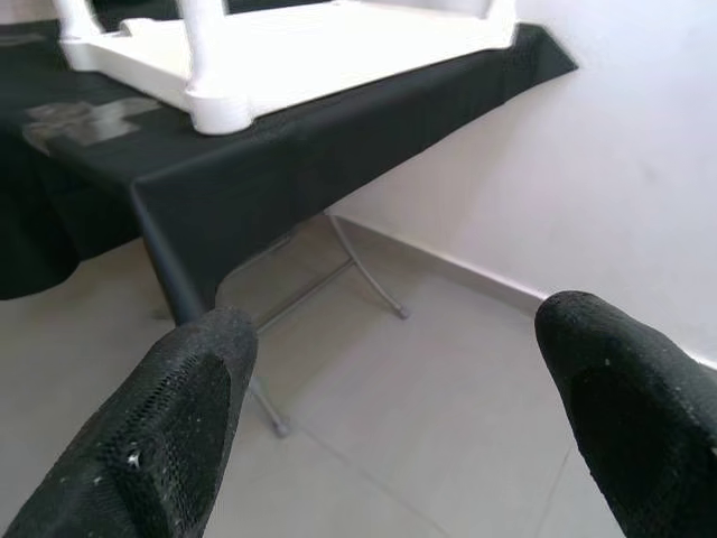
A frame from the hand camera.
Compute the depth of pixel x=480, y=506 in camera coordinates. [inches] Its depth is about 33 in.
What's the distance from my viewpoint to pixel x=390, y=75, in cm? About 61 cm from the camera.
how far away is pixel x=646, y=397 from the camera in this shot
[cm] Approximately 7 cm.
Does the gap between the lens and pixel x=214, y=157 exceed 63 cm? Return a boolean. False
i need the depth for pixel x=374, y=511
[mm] I'd estimate 827 mm.
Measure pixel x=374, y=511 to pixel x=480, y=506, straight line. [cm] Around 19 cm.
